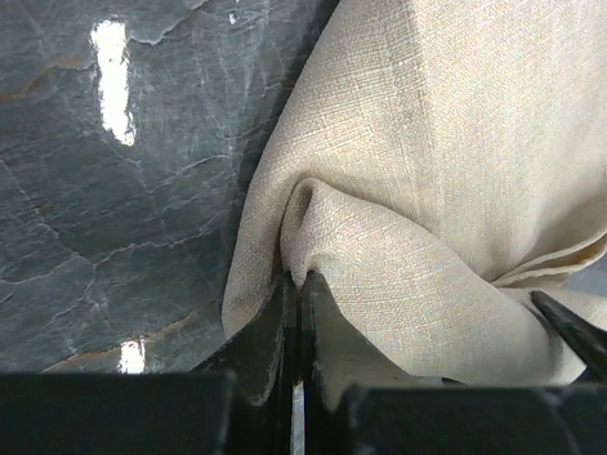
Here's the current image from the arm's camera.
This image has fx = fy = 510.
the surface at (476,112) or the surface at (161,312) nearer camera = surface at (161,312)
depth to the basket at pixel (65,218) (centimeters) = Not found.
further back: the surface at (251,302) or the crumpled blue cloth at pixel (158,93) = No crumpled blue cloth visible.
cloth visible = Yes.
